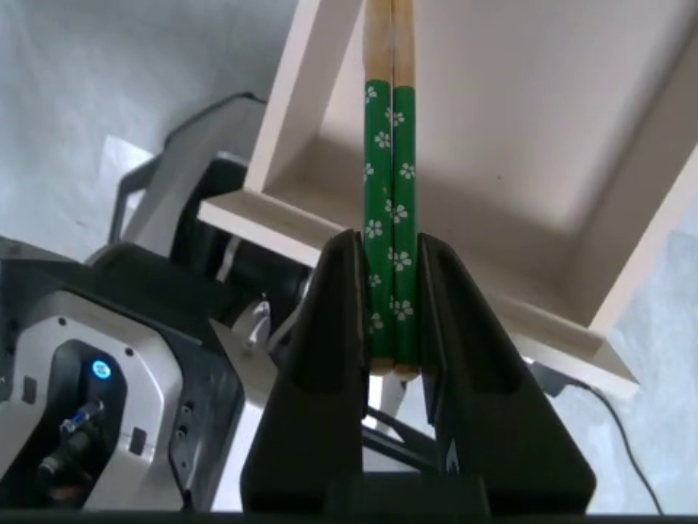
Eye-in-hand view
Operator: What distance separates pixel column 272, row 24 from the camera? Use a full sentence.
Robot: The camera sees pixel column 272, row 24 at a depth of 88.3 cm.
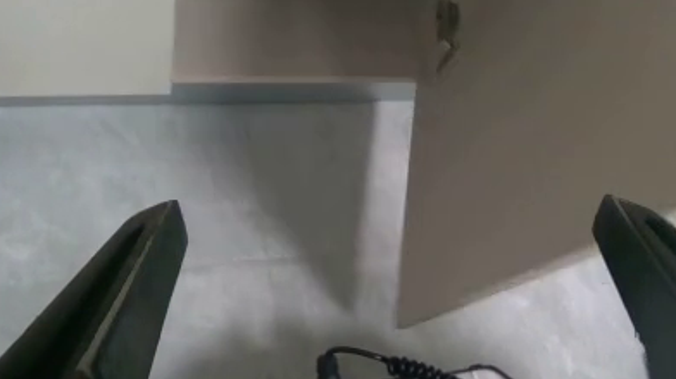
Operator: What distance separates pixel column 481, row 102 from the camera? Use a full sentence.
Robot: The camera sees pixel column 481, row 102 at a depth of 72.7 cm.
